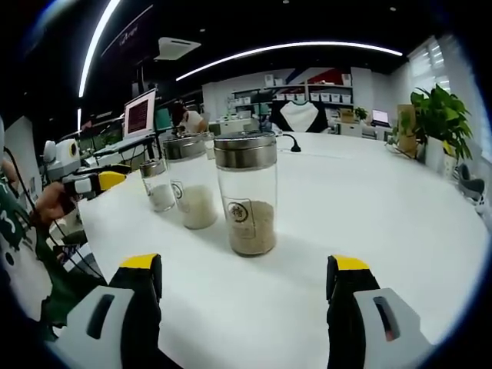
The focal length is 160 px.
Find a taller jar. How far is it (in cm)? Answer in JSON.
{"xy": [244, 154], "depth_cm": 11.7}
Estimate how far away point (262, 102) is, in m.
3.632
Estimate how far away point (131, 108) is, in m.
0.710
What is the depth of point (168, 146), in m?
0.167
